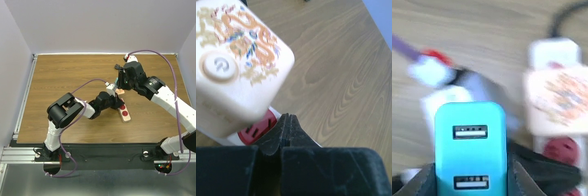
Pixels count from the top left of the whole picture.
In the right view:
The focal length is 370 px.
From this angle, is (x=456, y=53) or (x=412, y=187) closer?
(x=412, y=187)

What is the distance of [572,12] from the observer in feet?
1.273

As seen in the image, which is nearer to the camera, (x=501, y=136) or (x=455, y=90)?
(x=501, y=136)

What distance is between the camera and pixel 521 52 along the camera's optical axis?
392mm

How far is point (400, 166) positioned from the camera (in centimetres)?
40.1

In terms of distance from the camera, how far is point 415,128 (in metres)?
0.403

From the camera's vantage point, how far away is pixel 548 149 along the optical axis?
0.352 metres

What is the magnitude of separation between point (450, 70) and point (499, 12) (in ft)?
0.648

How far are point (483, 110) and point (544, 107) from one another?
166mm

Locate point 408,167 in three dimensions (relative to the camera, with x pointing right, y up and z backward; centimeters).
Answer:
(-9.0, -7.8, -40.0)

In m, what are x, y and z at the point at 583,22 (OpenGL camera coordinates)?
(0.097, 0.078, -0.385)

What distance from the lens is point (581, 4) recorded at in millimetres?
384

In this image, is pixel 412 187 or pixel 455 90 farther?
pixel 455 90

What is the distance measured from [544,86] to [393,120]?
0.637ft

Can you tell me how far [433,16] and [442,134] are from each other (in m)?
0.305

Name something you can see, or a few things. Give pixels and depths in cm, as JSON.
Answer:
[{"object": "teal USB charger plug", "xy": [470, 143], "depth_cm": 12.9}, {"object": "cream adapter", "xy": [561, 101], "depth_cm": 28.9}]

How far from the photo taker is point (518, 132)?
0.384 meters

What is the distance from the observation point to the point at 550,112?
0.949ft
